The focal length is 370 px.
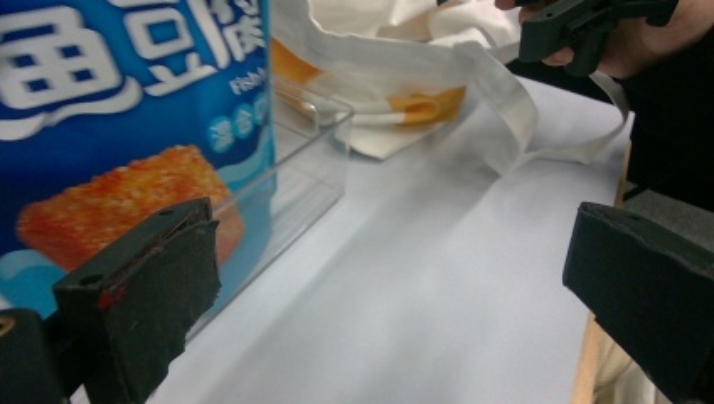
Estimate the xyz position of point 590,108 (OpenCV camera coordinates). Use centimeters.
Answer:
(29.2, -11.8, 45.4)

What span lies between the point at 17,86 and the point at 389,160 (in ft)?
0.878

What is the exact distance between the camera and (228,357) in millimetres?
201

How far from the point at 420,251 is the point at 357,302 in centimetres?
6.3

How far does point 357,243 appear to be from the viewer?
269 mm

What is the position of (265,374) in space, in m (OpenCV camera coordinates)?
(-0.050, 0.093, 0.196)

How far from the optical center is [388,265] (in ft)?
0.842

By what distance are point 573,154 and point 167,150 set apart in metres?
0.362

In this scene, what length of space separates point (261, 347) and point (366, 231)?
0.111 meters

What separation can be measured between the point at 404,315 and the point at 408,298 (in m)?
0.013

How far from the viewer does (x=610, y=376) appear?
264 millimetres

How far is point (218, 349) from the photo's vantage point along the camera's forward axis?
0.203 metres

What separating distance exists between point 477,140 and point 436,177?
0.277ft

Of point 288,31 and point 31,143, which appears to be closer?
point 31,143

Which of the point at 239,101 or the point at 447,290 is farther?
the point at 447,290

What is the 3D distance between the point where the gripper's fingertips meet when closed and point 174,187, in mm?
102

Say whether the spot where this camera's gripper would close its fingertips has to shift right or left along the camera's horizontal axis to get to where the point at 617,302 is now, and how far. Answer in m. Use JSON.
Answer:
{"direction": "right", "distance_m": 0.041}

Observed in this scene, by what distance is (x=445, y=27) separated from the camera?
0.439 m

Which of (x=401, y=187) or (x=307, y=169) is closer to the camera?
(x=307, y=169)

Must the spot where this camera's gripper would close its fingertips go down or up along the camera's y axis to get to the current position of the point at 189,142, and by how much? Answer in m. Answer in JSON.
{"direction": "up", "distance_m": 0.034}

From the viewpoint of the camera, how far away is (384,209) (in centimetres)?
29.6

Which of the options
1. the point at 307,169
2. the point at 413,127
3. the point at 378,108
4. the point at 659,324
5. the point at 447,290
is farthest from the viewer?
the point at 413,127

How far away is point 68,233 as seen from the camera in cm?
13.9

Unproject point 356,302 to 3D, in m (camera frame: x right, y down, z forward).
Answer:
(-0.001, 0.064, 0.233)

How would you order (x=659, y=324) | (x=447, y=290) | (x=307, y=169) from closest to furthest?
(x=659, y=324)
(x=447, y=290)
(x=307, y=169)

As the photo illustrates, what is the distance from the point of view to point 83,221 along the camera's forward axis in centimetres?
14.0

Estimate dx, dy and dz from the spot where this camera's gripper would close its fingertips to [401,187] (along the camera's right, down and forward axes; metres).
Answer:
(0.029, -0.020, 0.204)
